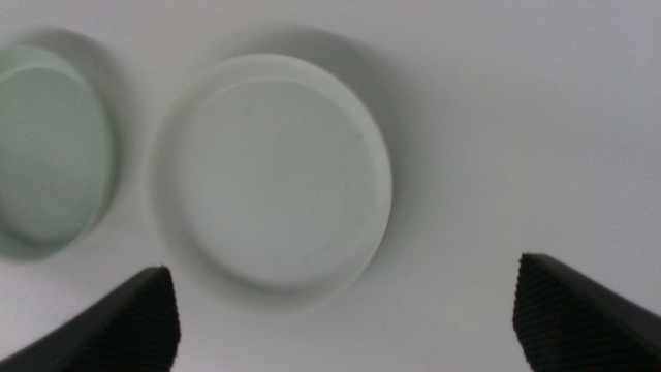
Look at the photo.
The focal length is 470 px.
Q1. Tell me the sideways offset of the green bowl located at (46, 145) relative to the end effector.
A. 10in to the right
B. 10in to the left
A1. B

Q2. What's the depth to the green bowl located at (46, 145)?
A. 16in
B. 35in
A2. A

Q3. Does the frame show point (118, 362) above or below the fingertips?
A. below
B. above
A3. A

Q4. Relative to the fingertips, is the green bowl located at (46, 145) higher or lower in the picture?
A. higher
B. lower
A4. A

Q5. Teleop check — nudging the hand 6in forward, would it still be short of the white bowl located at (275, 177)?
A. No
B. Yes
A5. B

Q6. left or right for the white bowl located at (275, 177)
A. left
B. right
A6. A

